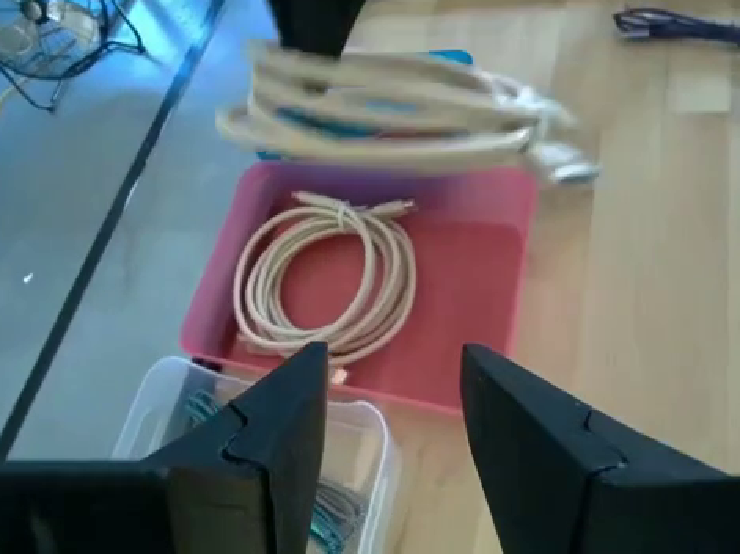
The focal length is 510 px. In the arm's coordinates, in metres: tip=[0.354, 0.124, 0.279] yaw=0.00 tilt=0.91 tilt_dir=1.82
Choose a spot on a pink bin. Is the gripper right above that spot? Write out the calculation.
Pink bin: pixel (468, 225)
Going straight down, the gripper lands at: (490, 505)
Gap right in the image ~ 0.013 m (as if seen from straight overhead; perspective puts the point's pixel left of the landing spot)
Gap up in the image ~ 0.224 m
Image right, in the arm's axes = (cos(yaw), sin(yaw)) = (cos(0.00), sin(0.00)) = (1.000, 0.000)
Image up, in the arm's axes = (-sin(yaw), cos(yaw)) = (0.000, 1.000)
Move = gap right * image right + gap up * image up = 0.013 * (1.000, 0.000) + 0.224 * (0.000, 1.000) = (0.013, 0.224) m
Goal = tip + move = (0.354, 0.124) + (0.013, 0.224) = (0.367, 0.348) m
Length of the move = sqrt(0.013**2 + 0.224**2) = 0.224 m
Lined up (within 0.02 m)? 0.224 >= 0.02, so no
